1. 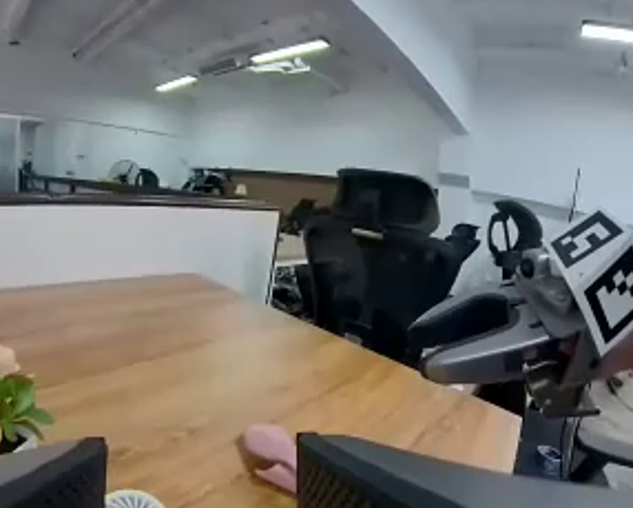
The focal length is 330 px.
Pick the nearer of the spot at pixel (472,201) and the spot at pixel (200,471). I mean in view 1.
That would be the spot at pixel (200,471).
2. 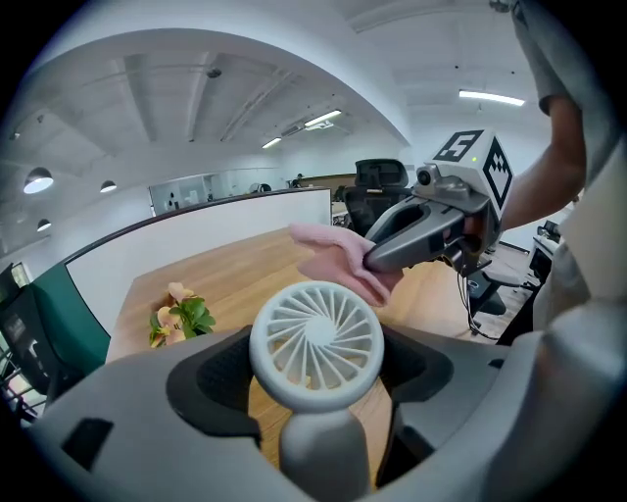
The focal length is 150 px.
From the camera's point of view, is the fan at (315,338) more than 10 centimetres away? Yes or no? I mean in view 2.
no
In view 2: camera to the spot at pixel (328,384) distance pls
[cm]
Roughly 7 centimetres from the viewpoint.
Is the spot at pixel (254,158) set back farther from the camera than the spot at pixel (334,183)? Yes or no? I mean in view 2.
yes
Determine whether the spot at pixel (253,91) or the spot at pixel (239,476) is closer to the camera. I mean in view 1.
The spot at pixel (239,476) is closer.
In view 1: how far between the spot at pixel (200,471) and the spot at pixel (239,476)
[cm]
Just about 5 centimetres.
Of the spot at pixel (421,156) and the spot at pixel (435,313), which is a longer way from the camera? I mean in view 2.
I think the spot at pixel (421,156).
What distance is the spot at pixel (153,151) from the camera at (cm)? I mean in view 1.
It's roughly 583 centimetres from the lens.
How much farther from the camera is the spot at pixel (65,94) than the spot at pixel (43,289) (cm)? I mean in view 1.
380 centimetres farther.
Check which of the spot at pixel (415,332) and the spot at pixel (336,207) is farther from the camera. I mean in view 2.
The spot at pixel (336,207) is the farther one.
